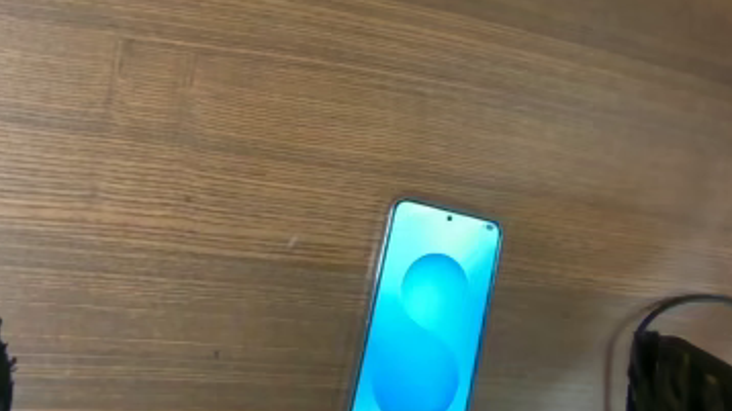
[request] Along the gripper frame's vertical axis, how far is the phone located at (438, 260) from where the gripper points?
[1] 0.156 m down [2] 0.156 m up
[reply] 1
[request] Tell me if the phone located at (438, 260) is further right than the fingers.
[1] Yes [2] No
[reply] 1
